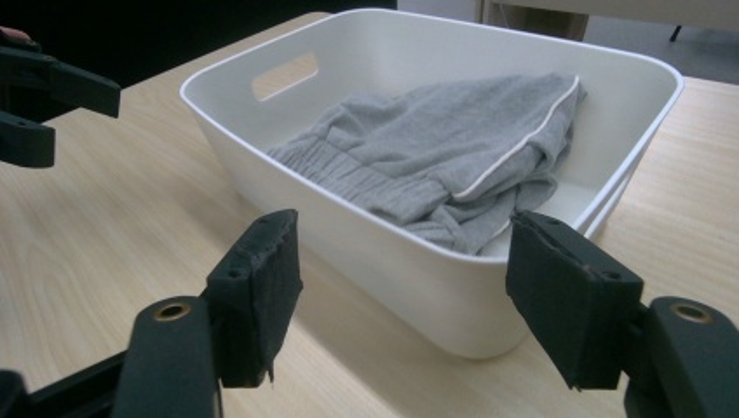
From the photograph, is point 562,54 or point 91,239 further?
point 91,239

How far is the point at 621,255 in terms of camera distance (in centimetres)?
23.7

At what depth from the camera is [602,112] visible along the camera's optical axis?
0.820 ft

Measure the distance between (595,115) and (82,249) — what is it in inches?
15.38

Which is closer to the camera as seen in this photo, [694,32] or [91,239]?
[91,239]

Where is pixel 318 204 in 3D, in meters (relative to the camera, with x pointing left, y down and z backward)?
(0.024, -0.003, -0.180)

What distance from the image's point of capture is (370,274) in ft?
0.662

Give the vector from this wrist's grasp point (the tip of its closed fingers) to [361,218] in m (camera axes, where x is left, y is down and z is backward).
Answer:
(0.012, -0.005, -0.042)

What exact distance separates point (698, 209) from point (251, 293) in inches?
12.30

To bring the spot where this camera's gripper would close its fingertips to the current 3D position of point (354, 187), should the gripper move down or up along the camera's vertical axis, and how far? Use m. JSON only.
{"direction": "up", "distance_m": 0.024}

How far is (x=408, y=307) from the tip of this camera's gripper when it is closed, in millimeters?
93

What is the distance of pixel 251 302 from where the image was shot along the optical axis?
68 millimetres

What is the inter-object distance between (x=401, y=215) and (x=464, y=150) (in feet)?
0.255

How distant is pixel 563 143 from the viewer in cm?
26.0

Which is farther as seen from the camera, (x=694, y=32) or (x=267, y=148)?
(x=694, y=32)

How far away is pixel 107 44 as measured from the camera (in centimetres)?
91.6

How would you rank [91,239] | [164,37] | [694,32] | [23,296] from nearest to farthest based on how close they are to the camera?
1. [23,296]
2. [91,239]
3. [164,37]
4. [694,32]

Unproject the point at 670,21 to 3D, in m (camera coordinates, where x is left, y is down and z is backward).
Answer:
(-1.044, -0.652, -1.297)

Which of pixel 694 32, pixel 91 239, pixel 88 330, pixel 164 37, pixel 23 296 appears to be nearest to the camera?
pixel 88 330

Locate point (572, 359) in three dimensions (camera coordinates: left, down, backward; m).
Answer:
(-0.039, 0.029, -0.072)

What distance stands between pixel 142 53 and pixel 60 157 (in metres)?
0.733

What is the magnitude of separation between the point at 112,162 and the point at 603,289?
43.8cm

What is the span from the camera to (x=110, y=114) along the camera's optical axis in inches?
10.05

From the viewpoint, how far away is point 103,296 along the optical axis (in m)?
0.258

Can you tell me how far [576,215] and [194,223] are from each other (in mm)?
285

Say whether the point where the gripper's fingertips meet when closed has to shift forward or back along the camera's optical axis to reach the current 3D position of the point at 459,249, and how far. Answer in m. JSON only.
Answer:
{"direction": "forward", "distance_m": 0.091}

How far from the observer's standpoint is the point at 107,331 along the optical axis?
237 millimetres
